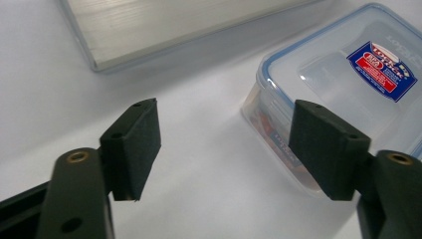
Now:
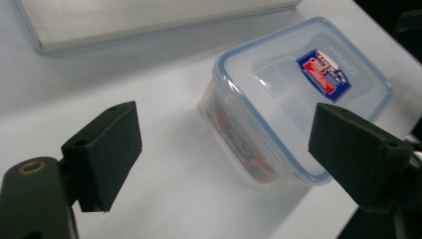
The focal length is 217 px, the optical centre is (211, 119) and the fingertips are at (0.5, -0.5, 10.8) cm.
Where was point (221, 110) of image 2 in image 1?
[266, 115]
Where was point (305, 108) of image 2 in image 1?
[355, 106]
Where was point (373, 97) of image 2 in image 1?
out of view
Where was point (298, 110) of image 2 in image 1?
[347, 108]
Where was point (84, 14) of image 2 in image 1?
[129, 30]
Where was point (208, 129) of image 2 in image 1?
[252, 135]
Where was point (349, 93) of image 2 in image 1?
[414, 88]
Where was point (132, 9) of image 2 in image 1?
[172, 19]
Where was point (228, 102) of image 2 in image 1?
[273, 106]
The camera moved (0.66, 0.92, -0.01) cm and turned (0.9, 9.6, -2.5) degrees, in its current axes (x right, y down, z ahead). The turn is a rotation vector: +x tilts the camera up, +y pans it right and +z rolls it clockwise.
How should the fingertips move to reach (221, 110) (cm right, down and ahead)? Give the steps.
In image 1: (266, 115)
Lens distortion: small, but the shift is too small to rely on once the turn is undone
Depth by eye ≈ 18.4 cm
Right of the camera = (x - centre x) · depth / focal length = (221 - 211) · 18.4 / 217 = 0.8 cm
Down from the camera = (y - centre y) · depth / focal length = (110 - 119) · 18.4 / 217 = -0.8 cm
From the fingertips = (right, down, depth) - fingertips = (0.8, -0.8, 18.4) - (0.5, -0.5, 10.8) = (0.3, -0.3, 7.6) cm
Between the fingers? no
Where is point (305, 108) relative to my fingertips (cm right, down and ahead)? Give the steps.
In image 1: (355, 106)
Lens distortion: small
Without the rotation = (355, 106) rotated by (-0.9, -9.6, 2.5) degrees = (308, 115)
Shift in y = 115 - 108 = 7 px, too small to triangulate
Depth by eye ≈ 17.4 cm
Right of the camera = (x - centre x) · depth / focal length = (305 - 211) · 17.4 / 217 = 7.5 cm
Down from the camera = (y - centre y) · depth / focal length = (108 - 119) · 17.4 / 217 = -0.9 cm
From the fingertips = (right, down, depth) - fingertips = (7.5, -0.9, 17.4) - (0.5, -0.5, 10.8) = (7.0, -0.4, 6.6) cm
Between the fingers? no
